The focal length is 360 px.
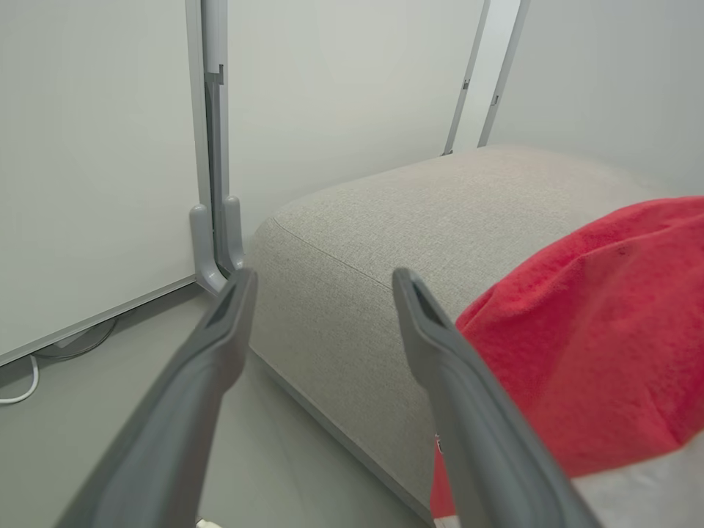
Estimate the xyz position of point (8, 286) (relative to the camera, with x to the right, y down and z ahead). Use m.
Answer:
(-0.518, 0.035, 0.501)

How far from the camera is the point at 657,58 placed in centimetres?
92.2

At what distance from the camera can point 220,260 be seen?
82.3 centimetres

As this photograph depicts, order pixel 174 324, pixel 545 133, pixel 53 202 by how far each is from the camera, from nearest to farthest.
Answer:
pixel 53 202 → pixel 174 324 → pixel 545 133

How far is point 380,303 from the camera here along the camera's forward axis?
1.256 feet

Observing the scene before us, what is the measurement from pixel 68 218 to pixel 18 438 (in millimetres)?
344

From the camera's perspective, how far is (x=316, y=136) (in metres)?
0.881

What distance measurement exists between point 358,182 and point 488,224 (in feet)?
0.785

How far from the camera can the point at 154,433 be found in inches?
2.33

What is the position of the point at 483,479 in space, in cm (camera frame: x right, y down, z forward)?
(2.0, 3.3, 5.5)

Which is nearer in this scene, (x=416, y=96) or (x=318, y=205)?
(x=318, y=205)

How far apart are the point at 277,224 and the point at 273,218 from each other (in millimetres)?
18

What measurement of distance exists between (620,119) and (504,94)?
0.371 metres

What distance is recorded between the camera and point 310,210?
0.506 m

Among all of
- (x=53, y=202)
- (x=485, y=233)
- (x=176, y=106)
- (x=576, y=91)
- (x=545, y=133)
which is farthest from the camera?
(x=545, y=133)

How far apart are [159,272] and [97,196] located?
0.657 ft

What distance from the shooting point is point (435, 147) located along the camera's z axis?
1.400 metres

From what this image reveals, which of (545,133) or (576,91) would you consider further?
(545,133)

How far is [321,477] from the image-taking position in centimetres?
53.3

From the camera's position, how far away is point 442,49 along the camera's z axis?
1.124 m

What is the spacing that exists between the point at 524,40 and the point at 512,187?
2.783 ft

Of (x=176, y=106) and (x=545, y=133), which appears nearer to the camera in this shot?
(x=176, y=106)

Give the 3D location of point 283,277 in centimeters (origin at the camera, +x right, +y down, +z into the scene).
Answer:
(-8.9, 1.7, 46.1)
